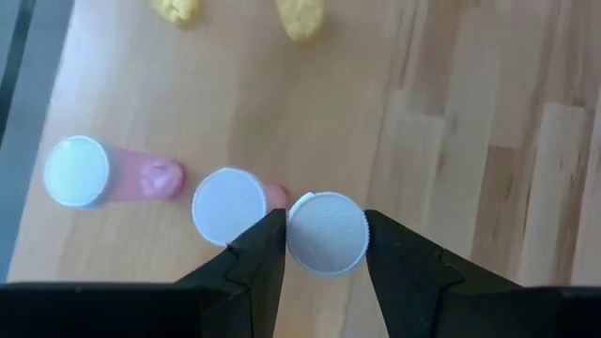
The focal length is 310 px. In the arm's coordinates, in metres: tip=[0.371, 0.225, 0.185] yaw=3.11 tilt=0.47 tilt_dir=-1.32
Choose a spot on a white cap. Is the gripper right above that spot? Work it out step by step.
White cap: at (230, 203)
Spot straight below the gripper: (330, 224)
Error right in the picture ≈ -0.032 m
Error up in the picture ≈ 0.008 m
Picture right, in the arm's axes = (cos(yaw), sin(yaw)) = (cos(3.11), sin(3.11)) = (-1.000, 0.032)
Picture up, in the arm's axes = (-sin(yaw), cos(yaw)) = (-0.032, -1.000)
Move = error right × picture right + error up × picture up = -0.032 × (-1.000, 0.032) + 0.008 × (-0.032, -1.000) = (0.032, -0.009) m
Goal = tip + move = (0.371, 0.225) + (0.032, -0.009) = (0.403, 0.216) m
Length of the move = √(0.032² + (-0.009)²) = 0.033 m
Lined up (within 0.02 m)? 0.033 ≥ 0.02, so no
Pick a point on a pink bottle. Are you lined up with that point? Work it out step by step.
Pink bottle: at (97, 173)
Spot straight below the gripper: (330, 224)
Error right in the picture ≈ -0.084 m
Error up in the picture ≈ 0.019 m
Picture right, in the arm's axes = (cos(yaw), sin(yaw)) = (cos(3.11), sin(3.11)) = (-1.000, 0.032)
Picture up, in the arm's axes = (-sin(yaw), cos(yaw)) = (-0.032, -1.000)
Move = error right × picture right + error up × picture up = -0.084 × (-1.000, 0.032) + 0.019 × (-0.032, -1.000) = (0.083, -0.022) m
Goal = tip + move = (0.371, 0.225) + (0.083, -0.022) = (0.454, 0.203) m
Length of the move = √(0.083² + (-0.022)²) = 0.086 m
Lined up (within 0.02 m)? 0.086 ≥ 0.02, so no
